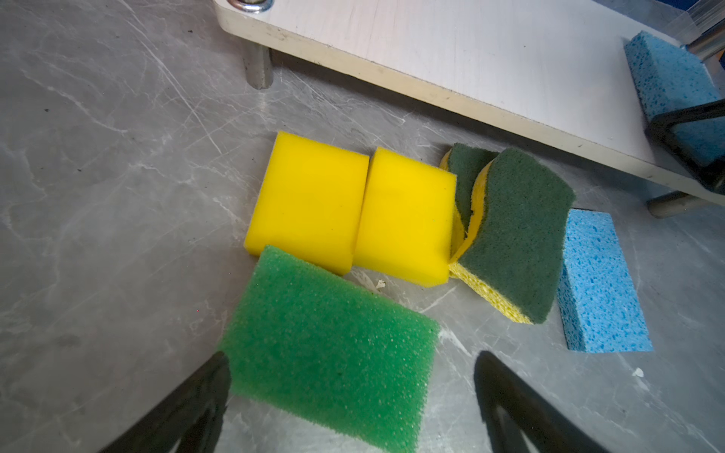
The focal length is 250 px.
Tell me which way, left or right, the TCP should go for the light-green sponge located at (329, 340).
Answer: left
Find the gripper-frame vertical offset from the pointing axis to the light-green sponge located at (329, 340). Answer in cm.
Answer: 2.8 cm down
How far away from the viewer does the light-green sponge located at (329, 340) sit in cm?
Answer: around 13.8 cm
